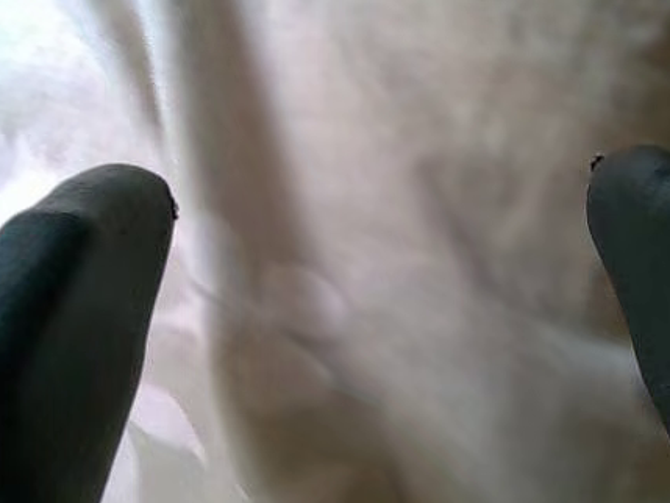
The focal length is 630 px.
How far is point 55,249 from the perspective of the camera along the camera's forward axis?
0.225ft

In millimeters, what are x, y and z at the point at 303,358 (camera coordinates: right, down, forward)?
(-6, 21, 122)

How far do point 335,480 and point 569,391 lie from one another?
49mm

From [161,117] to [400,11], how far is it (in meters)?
0.058

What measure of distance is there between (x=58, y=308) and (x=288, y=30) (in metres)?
0.096

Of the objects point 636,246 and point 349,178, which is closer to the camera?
point 636,246

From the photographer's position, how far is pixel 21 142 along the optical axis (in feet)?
0.493

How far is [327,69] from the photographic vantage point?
0.139 m

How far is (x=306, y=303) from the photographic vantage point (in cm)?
12.6

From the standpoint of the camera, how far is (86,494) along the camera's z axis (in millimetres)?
75

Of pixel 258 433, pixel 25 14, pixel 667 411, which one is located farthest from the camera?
pixel 25 14

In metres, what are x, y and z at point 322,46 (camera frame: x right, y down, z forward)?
(-0.003, -0.046, 0.140)

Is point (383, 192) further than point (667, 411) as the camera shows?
Yes

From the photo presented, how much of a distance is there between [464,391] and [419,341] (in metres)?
0.013

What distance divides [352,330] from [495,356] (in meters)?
0.029

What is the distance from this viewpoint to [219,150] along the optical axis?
0.443 ft

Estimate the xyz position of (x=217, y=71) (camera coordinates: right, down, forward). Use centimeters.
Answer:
(-2.6, -4.0, 14.1)

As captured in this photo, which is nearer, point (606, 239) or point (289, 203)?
point (606, 239)

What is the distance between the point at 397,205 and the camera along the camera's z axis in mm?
129

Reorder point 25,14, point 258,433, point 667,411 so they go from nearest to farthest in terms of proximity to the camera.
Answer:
1. point 667,411
2. point 258,433
3. point 25,14

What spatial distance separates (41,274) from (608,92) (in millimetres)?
122

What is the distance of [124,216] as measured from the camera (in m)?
0.083

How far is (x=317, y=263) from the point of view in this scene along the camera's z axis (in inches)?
5.05
